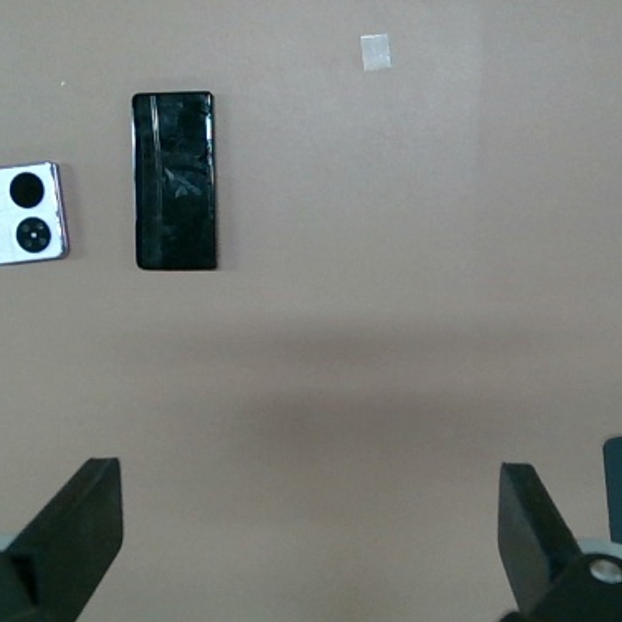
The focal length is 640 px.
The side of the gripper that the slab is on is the left.
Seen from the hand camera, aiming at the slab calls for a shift up.
